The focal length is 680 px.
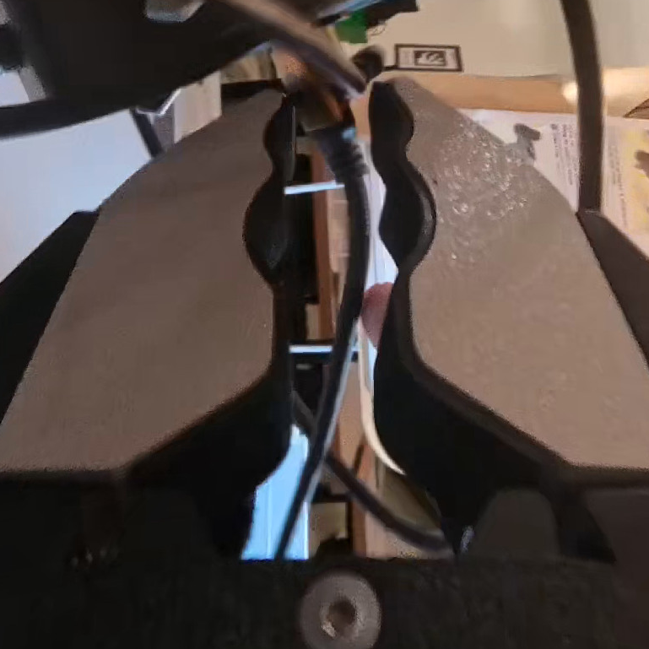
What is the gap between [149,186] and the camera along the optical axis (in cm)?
9.8

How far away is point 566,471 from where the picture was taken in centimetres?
6.9

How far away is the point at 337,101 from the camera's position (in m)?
0.12

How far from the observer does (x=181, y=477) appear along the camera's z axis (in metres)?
0.07

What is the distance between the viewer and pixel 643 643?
5.6 cm

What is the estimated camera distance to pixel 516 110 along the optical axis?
610 mm

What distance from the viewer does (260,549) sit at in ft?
1.68

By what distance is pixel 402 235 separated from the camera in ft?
0.32
